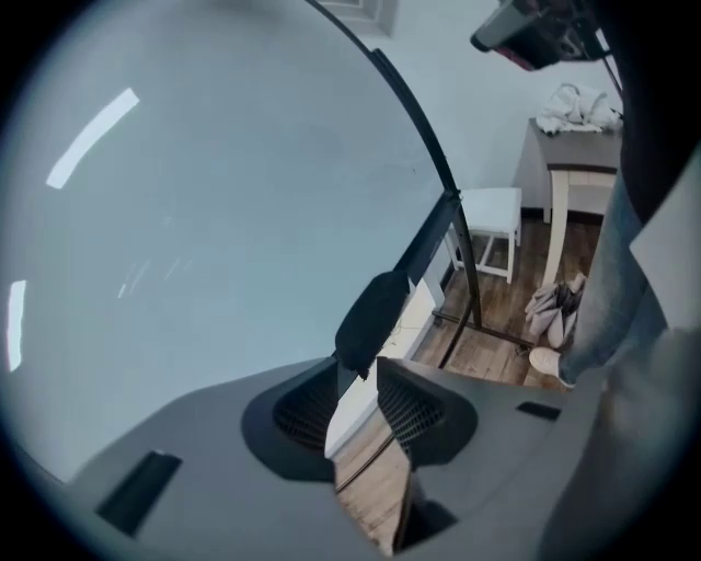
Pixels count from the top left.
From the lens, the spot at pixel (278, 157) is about 0.134 m away.
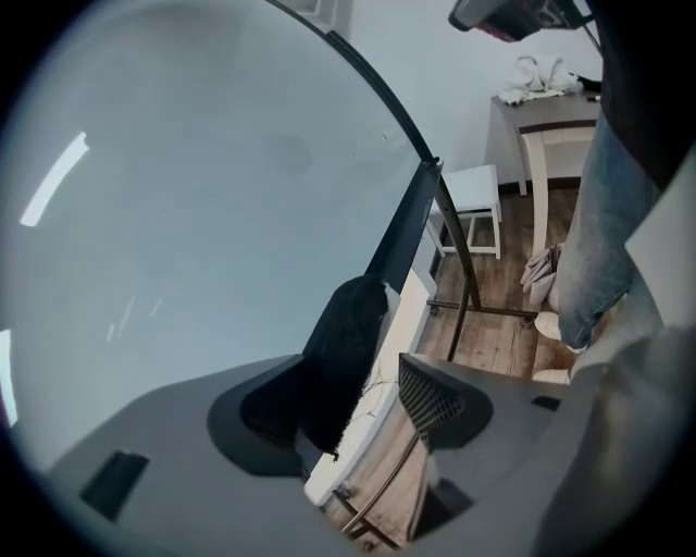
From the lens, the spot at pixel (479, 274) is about 0.849 m away.
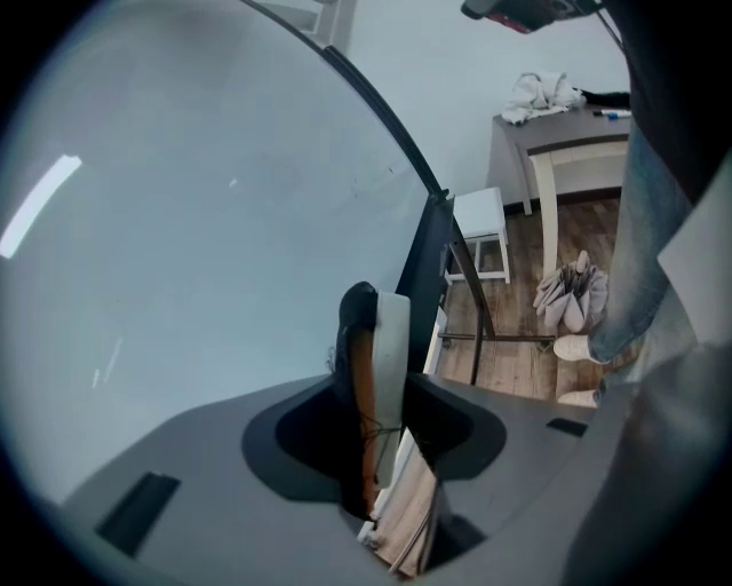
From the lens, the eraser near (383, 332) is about 0.094 m away.
